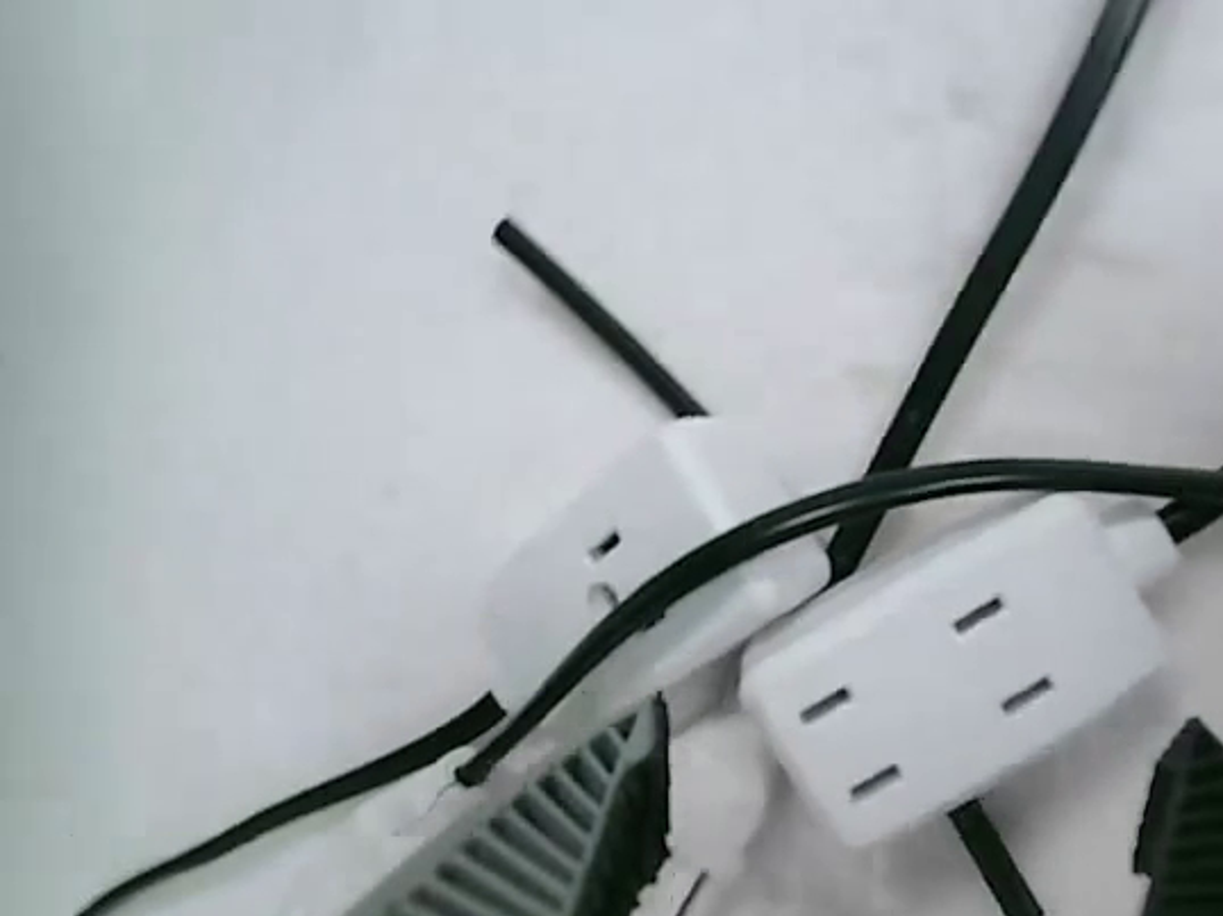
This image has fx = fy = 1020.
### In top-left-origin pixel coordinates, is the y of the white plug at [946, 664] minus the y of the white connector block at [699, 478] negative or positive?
positive

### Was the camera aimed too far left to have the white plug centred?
yes

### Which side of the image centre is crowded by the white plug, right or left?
right

